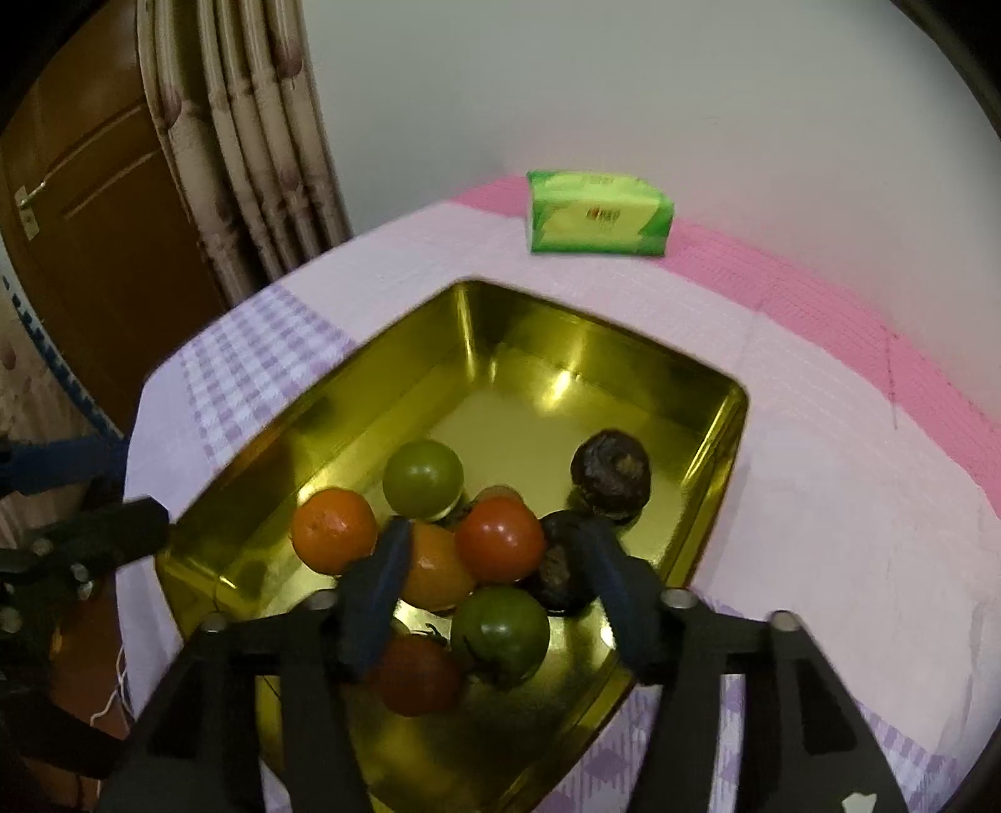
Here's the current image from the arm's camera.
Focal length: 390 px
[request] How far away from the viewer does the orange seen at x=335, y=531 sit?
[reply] 6 in.
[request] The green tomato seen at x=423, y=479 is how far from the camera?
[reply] Looks like 6 in.
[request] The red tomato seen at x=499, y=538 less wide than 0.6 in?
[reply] no
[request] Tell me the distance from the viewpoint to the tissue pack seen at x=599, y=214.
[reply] It's about 12 in away.
